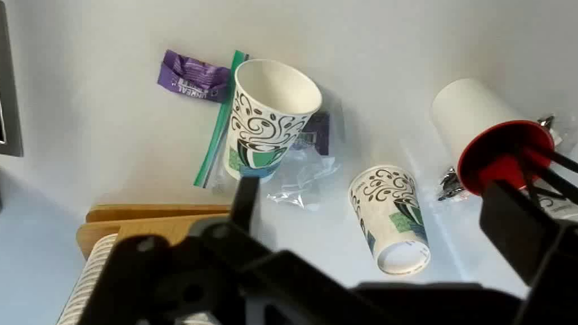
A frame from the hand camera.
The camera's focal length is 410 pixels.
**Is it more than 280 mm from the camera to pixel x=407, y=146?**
Yes.

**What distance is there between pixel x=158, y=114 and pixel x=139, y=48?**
79 mm.

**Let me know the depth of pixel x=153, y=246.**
107 mm.

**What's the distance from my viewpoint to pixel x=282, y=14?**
404 mm.

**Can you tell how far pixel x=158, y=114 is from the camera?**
471 mm.

